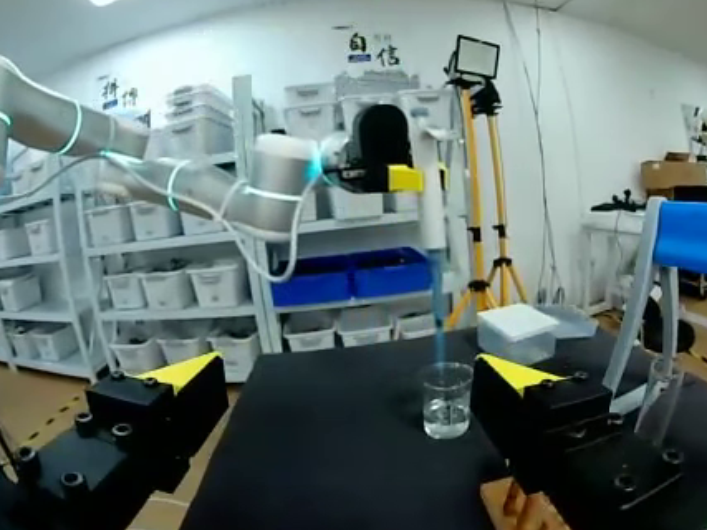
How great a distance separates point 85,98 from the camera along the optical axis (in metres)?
2.02

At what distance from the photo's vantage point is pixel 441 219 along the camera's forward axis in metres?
0.34

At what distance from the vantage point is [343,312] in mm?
2148

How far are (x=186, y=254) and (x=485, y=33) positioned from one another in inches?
109.08

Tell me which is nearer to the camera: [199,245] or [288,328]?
[288,328]

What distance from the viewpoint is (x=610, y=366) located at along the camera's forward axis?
32.4 centimetres

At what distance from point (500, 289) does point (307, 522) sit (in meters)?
1.96

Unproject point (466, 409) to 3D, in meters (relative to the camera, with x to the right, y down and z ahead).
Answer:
(0.134, 0.175, 0.379)

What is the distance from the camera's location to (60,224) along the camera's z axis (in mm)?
1673

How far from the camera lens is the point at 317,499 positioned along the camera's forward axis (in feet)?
1.00

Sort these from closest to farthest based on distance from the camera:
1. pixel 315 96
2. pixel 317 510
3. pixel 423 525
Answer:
1. pixel 423 525
2. pixel 317 510
3. pixel 315 96

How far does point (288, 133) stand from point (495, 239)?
1.58 metres

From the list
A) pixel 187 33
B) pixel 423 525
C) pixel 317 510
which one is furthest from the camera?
pixel 187 33

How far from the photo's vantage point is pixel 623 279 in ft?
7.53

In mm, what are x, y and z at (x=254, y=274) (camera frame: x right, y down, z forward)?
(-529, 53, 1815)

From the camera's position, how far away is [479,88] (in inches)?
70.00

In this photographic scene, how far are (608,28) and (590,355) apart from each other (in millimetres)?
3604

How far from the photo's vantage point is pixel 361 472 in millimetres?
344

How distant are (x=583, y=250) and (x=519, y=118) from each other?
1.19 meters

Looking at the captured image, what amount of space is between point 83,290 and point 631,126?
5.03 metres

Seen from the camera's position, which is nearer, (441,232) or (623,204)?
(441,232)

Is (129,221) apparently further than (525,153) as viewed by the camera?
No

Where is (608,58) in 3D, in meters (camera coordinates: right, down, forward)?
(2.418, -1.861, 2.187)
